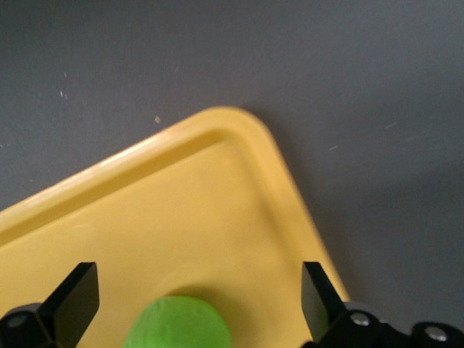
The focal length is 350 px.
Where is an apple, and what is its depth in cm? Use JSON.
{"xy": [176, 342], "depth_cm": 20.5}
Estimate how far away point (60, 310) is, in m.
0.12
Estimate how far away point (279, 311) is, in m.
0.27
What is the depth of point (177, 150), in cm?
25.0
